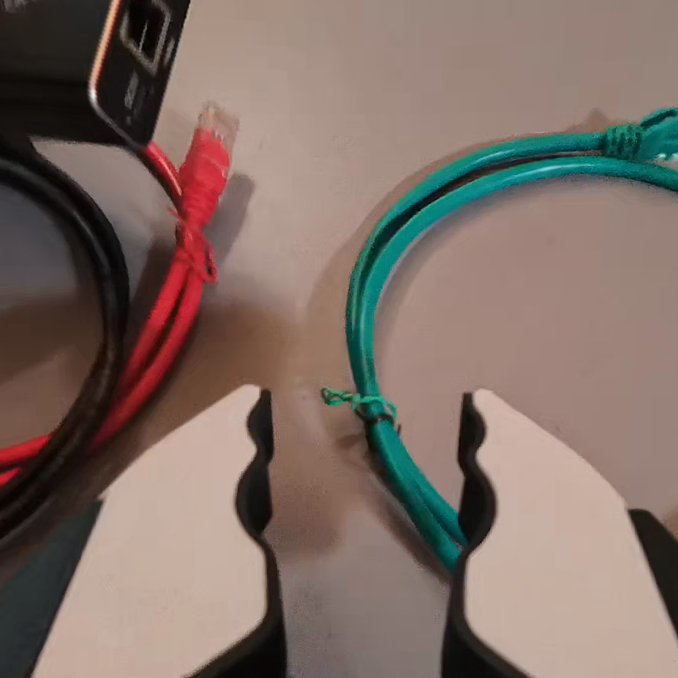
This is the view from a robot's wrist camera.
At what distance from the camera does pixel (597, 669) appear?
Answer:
6.2 cm
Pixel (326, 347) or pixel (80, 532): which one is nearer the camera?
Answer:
pixel (80, 532)
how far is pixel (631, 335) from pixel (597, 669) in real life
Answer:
15.9 cm
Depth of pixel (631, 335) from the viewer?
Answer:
19.9 cm
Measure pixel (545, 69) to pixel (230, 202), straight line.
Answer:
13.6 cm
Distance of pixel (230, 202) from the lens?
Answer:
22.6 cm
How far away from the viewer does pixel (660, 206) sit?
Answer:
22.0 cm
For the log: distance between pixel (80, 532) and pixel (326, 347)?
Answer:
12.3 cm
